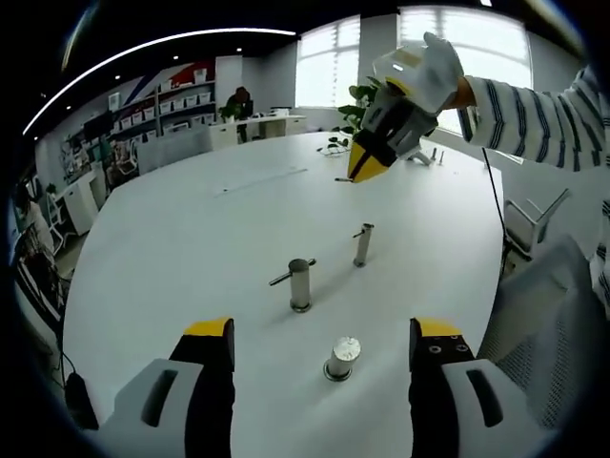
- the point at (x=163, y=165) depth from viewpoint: 75.3 cm.
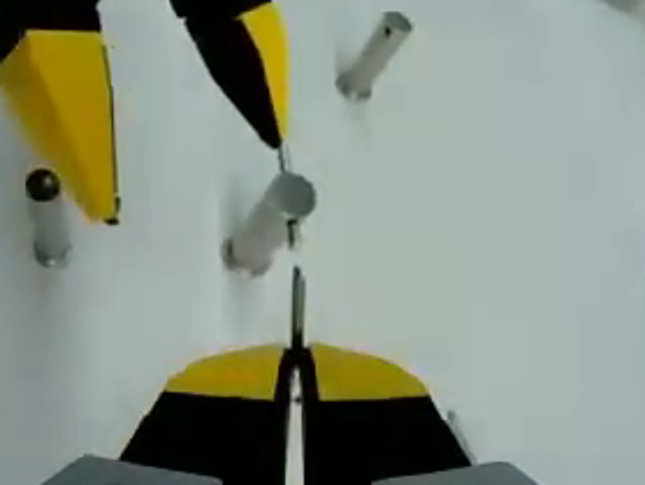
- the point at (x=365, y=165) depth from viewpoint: 29.6 cm.
